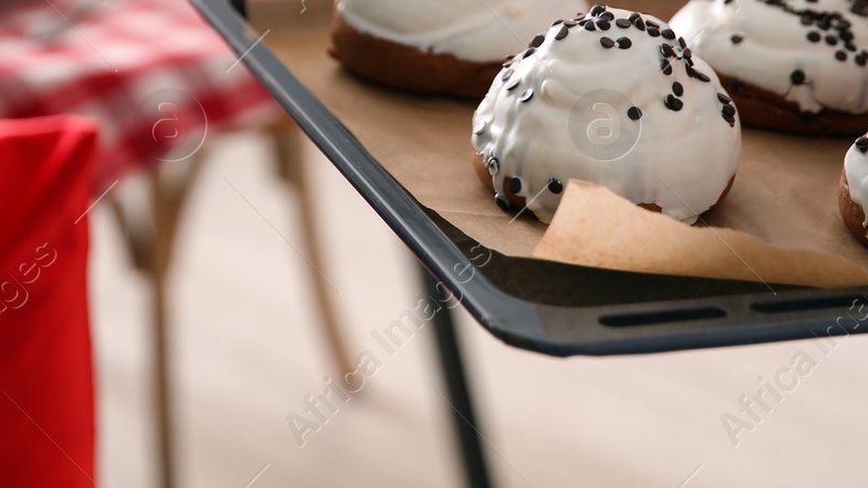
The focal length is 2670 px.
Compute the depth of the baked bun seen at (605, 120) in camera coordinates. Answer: 4.3 feet.
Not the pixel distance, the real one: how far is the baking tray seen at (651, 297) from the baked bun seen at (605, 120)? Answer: 0.6 feet.
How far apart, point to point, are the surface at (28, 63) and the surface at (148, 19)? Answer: 0.4 feet.
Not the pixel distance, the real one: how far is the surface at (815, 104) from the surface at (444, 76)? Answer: 0.7 feet.
